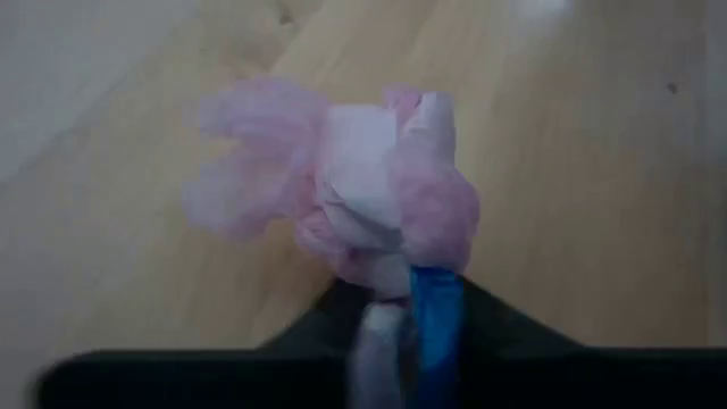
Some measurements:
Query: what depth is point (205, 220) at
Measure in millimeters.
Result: 97 mm
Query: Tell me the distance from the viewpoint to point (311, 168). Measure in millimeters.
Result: 96 mm
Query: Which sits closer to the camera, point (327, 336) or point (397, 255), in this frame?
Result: point (327, 336)
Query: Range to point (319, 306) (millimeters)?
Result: 73 mm
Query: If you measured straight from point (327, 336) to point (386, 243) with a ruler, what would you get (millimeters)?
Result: 29 mm
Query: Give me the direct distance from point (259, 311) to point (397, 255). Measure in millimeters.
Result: 37 mm
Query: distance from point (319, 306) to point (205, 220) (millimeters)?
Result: 44 mm
